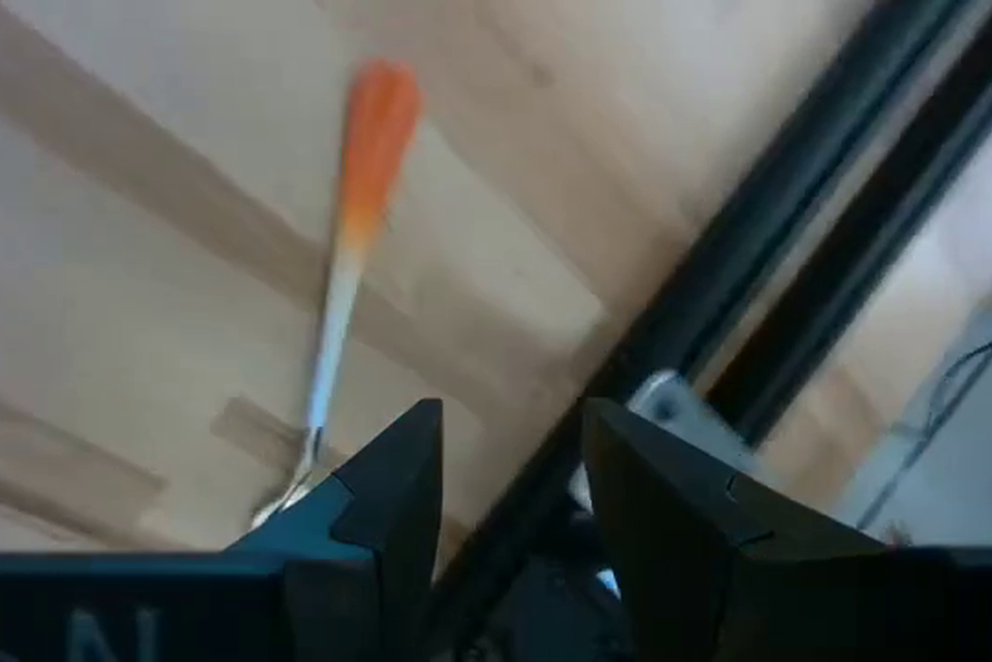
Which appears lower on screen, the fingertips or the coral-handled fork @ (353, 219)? the fingertips
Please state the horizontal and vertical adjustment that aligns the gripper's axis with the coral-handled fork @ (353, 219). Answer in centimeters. 4.2 cm to the left / 2.6 cm up
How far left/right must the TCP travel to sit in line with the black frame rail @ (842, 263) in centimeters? 12.6 cm to the right
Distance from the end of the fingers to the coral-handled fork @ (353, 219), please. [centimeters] 8.0 cm
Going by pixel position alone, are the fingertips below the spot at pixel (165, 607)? no
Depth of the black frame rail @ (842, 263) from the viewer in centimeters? 21.9 cm
